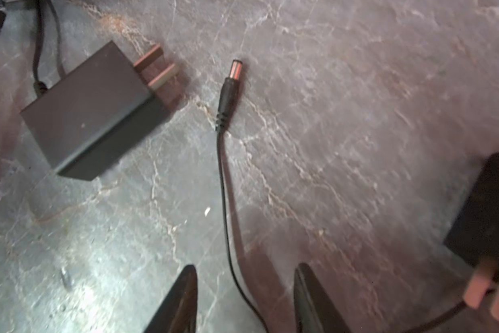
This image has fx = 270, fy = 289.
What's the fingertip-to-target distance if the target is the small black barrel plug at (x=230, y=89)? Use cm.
8.1 centimeters
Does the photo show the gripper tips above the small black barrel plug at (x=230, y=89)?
no
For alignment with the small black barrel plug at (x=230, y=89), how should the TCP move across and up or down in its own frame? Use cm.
0.4 centimeters to the left, 4.2 centimeters up
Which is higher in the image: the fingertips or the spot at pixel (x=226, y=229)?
the spot at pixel (x=226, y=229)
